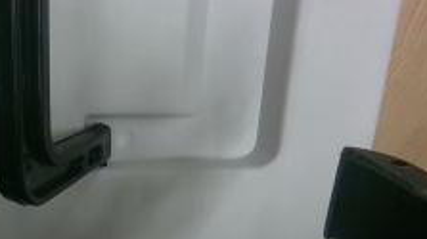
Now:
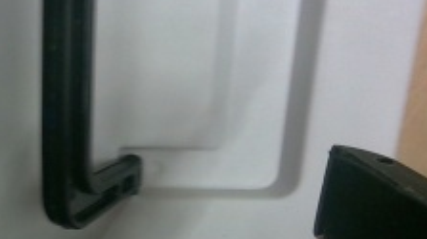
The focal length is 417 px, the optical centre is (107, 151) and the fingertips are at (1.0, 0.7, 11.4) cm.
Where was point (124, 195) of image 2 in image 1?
[91, 167]
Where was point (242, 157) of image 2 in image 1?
[218, 125]
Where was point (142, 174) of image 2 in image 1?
[111, 145]
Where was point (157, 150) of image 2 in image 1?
[127, 118]
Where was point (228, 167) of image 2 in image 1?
[204, 135]
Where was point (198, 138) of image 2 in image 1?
[170, 106]
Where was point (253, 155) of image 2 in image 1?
[230, 123]
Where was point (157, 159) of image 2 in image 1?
[128, 128]
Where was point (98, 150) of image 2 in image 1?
[57, 118]
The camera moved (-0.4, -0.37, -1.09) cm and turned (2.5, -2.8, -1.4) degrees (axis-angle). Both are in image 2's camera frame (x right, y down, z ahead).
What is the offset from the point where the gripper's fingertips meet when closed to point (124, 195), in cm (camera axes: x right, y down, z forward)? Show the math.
Same point in image 1: (91, 167)
Lens distortion: small
Corrected for the turn = (91, 167) rotated by (-2.5, 2.8, 1.4) degrees = (111, 185)
Disparity in x = 111 - 124 = -13 px
Pixels from centre = 111 - 107 = 4 px
Depth = (focal length * move right - pixels from centre * move ahead) / disparity = (417 * (-0.4) - 4 * (-1.09)) / (-13) = (-166.8 - (-4.36)) / (-13) = -162.44 / (-13) = 12.5 cm
Right of the camera = (x - centre x) * depth / focal length = (124 - 107) * 12.5 / 417 = 0.5 cm
Down from the camera = (y - centre y) * depth / focal length = (195 - 151) * 12.5 / 417 = 1.3 cm
Offset = (right, down, depth) - fingertips = (0.5, 1.3, 12.5) - (1.0, 0.7, 11.4) = (-0.5, 0.6, 1.1) cm
Between the fingers? maybe
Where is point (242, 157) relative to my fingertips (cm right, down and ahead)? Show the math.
Same point in image 1: (218, 125)
Lens distortion: small
Corrected for the turn = (218, 125) rotated by (-2.5, 2.8, 1.4) degrees = (240, 146)
Disparity in y = 146 - 157 = -11 px
Pixels from centre = 146 - 151 = -5 px
Depth = (focal length * move down - pixels from centre * move ahead) / disparity = (417 * (-0.37) - (-5) * (-1.09)) / (-11) = (-154.29 - 5.45) / (-11) = -159.74 / (-11) = 14.5 cm
Right of the camera = (x - centre x) * depth / focal length = (242 - 107) * 14.5 / 417 = 4.7 cm
Down from the camera = (y - centre y) * depth / focal length = (157 - 151) * 14.5 / 417 = 0.2 cm
Offset = (right, down, depth) - fingertips = (4.7, 0.2, 14.5) - (1.0, 0.7, 11.4) = (3.7, -0.5, 3.1) cm
Between the fingers? no
